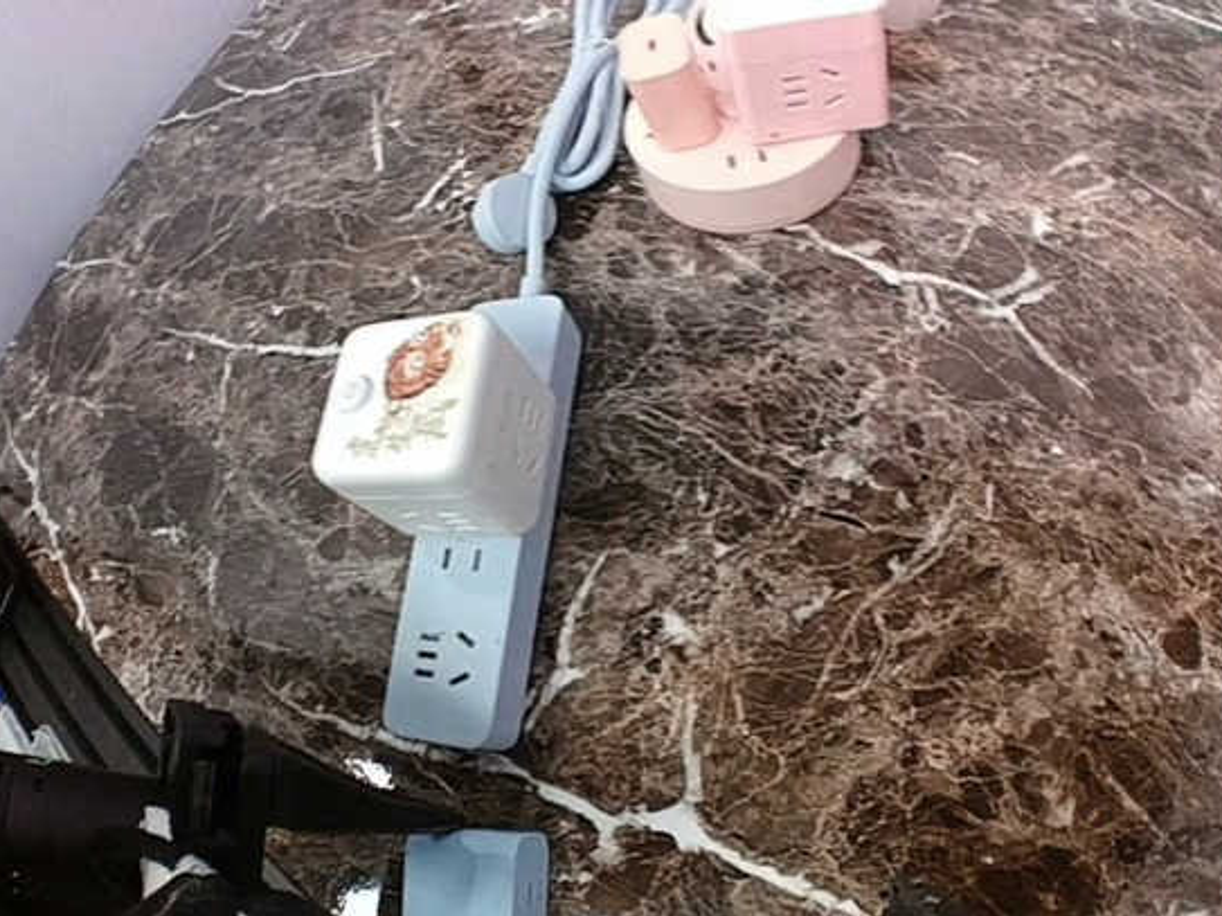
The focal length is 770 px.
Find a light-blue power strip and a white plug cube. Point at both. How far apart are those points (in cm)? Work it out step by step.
Light-blue power strip: pixel (460, 676), depth ~ 25.6 cm
White plug cube: pixel (433, 439), depth ~ 21.4 cm
Offset across the image ~ 7.4 cm
Depth offset = 25.6 - 21.4 = 4.2 cm
Total distance = sqrt(offset across the image**2 + depth offset**2) = sqrt(7.4**2 + 4.2**2) = 8.5 cm
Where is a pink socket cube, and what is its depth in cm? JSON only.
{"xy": [804, 61], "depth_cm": 22.9}
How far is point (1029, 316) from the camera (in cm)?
24.0
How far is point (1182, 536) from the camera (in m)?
0.198
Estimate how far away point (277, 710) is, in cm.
31.6
